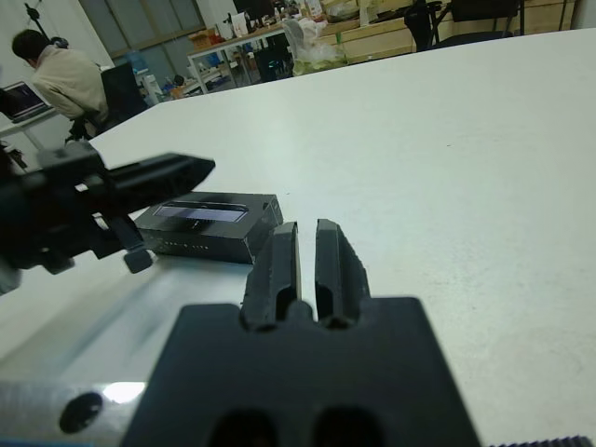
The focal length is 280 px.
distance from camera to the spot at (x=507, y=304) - 13 cm
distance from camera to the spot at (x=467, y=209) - 19 cm
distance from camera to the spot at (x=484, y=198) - 19 cm
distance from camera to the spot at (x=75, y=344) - 19 cm
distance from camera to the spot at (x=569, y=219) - 16 cm
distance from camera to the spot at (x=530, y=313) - 13 cm
